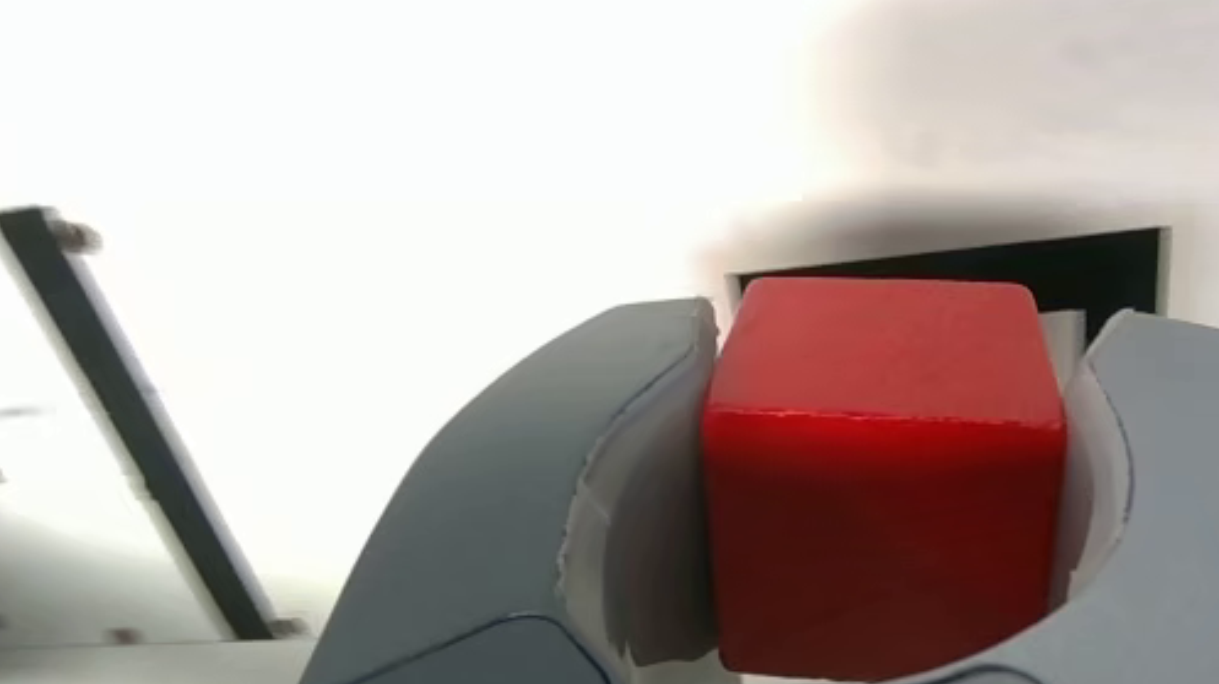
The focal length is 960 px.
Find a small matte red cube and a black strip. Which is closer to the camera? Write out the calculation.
Small matte red cube: at (884, 427), depth ≈ 10.4 cm
Black strip: at (77, 312), depth ≈ 25.9 cm
Comparison: 10.4 < 25.9
Closer: small matte red cube
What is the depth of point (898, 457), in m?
0.104
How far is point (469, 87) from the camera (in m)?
0.214
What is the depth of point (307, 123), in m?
0.224
